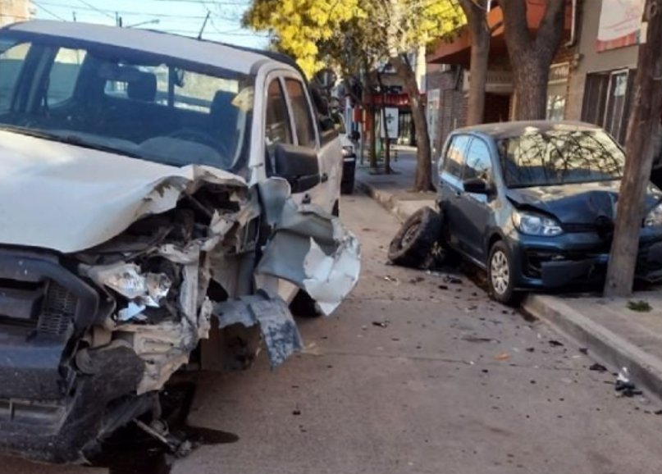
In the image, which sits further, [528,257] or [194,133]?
[528,257]

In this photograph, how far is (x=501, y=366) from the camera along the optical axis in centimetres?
533

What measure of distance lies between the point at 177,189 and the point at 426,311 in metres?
4.19

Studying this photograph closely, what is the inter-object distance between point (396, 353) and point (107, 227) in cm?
322

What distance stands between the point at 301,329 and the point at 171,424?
2.11 metres

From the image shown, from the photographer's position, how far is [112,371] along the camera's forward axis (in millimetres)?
2779

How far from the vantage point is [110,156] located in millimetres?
3670

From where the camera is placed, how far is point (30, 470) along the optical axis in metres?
3.43

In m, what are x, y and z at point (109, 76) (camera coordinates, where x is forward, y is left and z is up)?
(4.34, 1.36, 0.99)

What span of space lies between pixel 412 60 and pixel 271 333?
23715 mm

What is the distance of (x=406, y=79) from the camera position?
17550 mm

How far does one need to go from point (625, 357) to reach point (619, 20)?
916 centimetres

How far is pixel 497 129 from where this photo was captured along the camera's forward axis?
817 centimetres

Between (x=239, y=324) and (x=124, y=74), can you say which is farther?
(x=124, y=74)

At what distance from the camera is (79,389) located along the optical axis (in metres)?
2.73

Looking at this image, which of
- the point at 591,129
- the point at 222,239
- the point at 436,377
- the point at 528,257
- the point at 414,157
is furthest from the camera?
the point at 414,157

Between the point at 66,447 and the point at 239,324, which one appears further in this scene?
the point at 239,324

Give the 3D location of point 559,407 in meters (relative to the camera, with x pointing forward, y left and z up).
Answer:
(4.57, -1.51, -1.13)

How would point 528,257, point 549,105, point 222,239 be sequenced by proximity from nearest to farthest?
point 222,239 → point 528,257 → point 549,105

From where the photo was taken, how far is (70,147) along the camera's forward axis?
3.70 meters

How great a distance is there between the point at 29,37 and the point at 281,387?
284 centimetres

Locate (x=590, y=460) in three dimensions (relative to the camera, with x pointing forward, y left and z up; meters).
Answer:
(3.84, -1.45, -1.25)

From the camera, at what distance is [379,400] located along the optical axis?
15.0 ft
